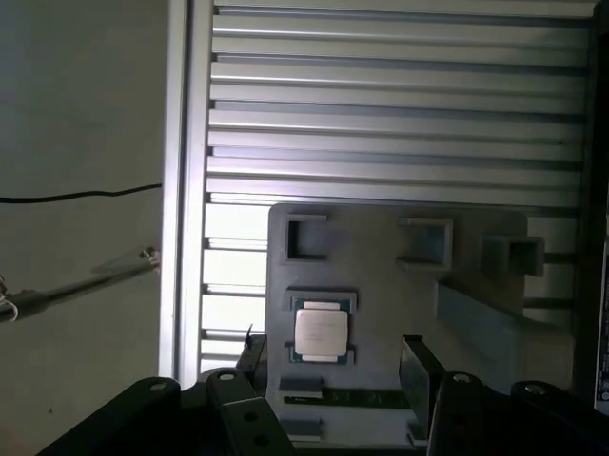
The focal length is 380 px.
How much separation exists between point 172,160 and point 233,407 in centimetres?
27.3

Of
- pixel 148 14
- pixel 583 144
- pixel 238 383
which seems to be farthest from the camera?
pixel 148 14

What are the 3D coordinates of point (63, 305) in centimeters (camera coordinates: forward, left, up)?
(116.8, 75.9, -22.9)

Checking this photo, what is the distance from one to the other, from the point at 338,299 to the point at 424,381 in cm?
19.5

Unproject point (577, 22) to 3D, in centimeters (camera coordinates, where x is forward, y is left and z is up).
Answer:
(31.0, -22.6, 17.5)

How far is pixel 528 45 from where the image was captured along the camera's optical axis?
31.2 centimetres

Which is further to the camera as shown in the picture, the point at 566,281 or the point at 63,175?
the point at 63,175

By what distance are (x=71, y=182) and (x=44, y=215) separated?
13.5 centimetres

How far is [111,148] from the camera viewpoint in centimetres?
115.0

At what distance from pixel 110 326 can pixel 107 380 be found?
0.577 feet

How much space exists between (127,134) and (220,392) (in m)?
1.225

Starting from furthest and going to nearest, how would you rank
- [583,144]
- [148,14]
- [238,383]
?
[148,14] > [583,144] > [238,383]

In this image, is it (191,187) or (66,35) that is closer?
(191,187)

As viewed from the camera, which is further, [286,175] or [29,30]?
[29,30]

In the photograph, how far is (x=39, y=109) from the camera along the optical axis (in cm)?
115.3

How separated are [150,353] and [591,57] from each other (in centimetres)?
124.0

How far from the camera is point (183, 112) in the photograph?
320 mm

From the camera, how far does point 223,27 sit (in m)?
0.318

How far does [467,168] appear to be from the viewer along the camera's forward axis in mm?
318

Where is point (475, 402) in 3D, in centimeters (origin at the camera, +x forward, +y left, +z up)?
(8.8, -4.0, -4.0)

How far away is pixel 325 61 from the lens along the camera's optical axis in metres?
0.317

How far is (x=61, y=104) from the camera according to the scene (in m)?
1.150

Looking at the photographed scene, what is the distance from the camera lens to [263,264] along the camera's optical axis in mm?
324
